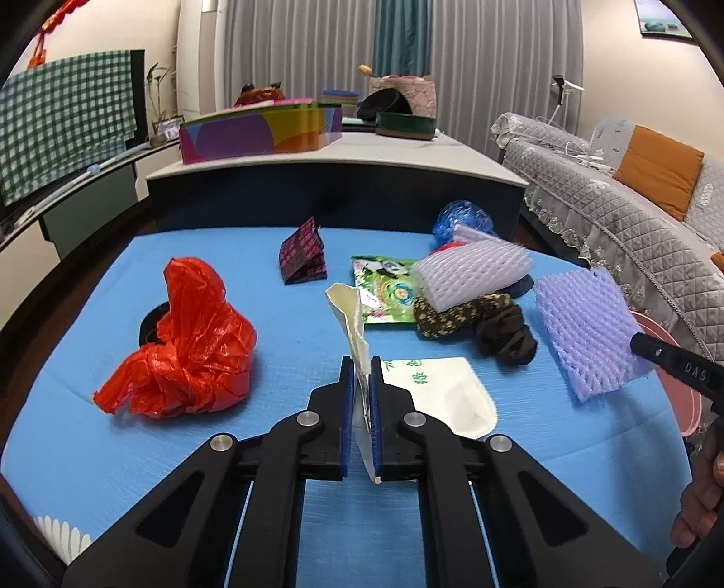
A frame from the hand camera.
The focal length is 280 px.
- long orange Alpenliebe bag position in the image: Not in this picture
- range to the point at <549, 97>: 140.6 centimeters
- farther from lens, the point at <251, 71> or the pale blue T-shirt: Not visible
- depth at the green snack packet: 23.7 centimeters
